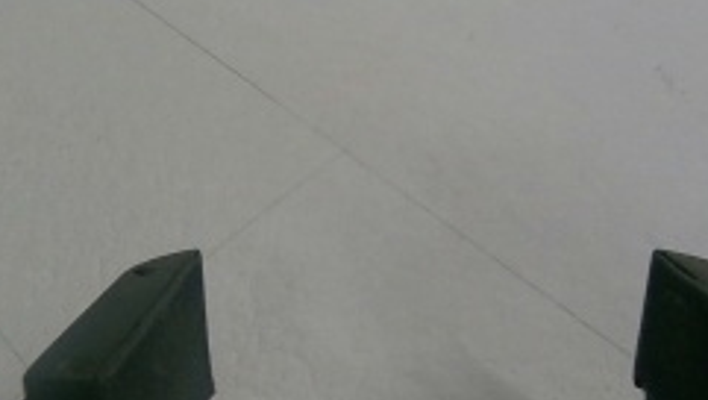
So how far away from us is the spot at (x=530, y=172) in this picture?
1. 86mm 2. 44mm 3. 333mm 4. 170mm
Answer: 4
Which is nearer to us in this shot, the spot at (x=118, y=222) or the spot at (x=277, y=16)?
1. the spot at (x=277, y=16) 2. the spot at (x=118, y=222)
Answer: 2
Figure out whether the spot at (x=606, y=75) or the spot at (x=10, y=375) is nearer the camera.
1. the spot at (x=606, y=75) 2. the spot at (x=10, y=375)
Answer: 2
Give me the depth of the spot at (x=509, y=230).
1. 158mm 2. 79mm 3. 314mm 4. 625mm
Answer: 1
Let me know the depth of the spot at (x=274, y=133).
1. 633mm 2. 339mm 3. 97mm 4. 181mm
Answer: 4
